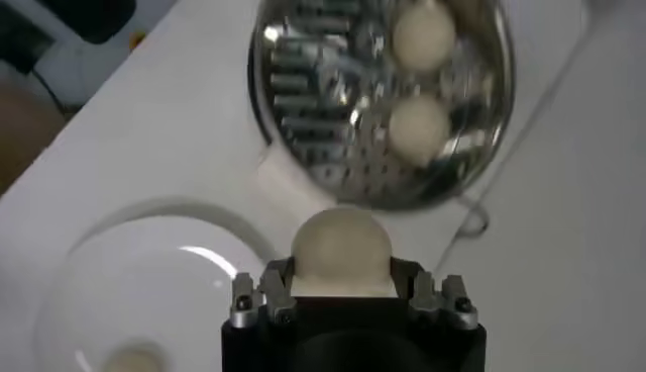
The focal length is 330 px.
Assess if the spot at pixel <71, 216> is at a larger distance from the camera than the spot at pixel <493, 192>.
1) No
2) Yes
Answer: 1
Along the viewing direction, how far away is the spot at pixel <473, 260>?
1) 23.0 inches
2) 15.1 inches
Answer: 1
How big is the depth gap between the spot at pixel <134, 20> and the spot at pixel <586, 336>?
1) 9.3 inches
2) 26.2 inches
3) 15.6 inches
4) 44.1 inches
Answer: 3
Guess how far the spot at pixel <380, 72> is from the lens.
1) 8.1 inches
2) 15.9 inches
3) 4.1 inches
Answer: 2
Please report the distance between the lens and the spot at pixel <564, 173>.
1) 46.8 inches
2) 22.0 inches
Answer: 2
